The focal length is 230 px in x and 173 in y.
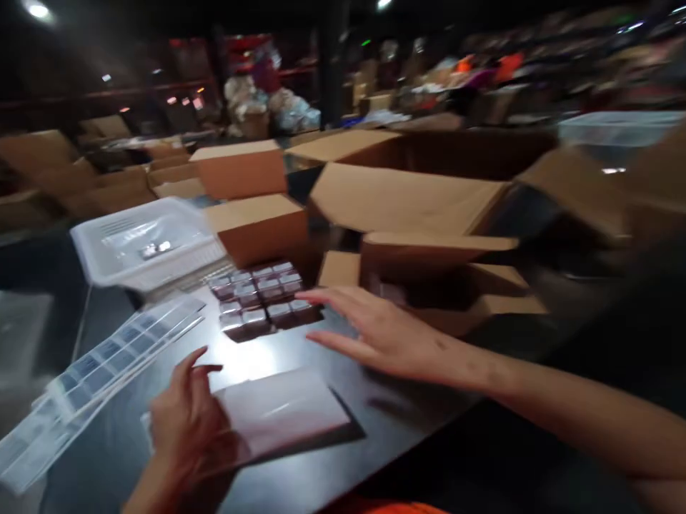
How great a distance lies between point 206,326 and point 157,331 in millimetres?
100

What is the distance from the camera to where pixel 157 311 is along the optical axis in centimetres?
41.3

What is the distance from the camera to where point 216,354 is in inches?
13.88

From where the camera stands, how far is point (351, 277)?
15.41 inches

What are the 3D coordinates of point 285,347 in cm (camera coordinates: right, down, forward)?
(-10.0, 20.7, 38.2)

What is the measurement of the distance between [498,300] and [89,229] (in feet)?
3.262

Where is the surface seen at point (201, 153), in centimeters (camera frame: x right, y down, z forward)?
(-28.6, -28.4, 39.8)

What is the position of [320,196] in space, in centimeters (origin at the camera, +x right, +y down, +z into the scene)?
(-5.7, -19.5, 54.4)

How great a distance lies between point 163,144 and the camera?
2.827 metres

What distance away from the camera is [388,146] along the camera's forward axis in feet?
2.528

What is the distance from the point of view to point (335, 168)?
543 mm

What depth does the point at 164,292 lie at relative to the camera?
0.463 m

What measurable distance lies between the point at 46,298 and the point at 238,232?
969 mm

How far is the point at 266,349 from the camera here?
1.227ft

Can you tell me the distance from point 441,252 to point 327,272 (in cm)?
17.8

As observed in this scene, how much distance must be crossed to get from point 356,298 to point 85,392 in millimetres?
487

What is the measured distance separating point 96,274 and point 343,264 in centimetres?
50.8

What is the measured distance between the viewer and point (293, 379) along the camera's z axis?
0.921ft
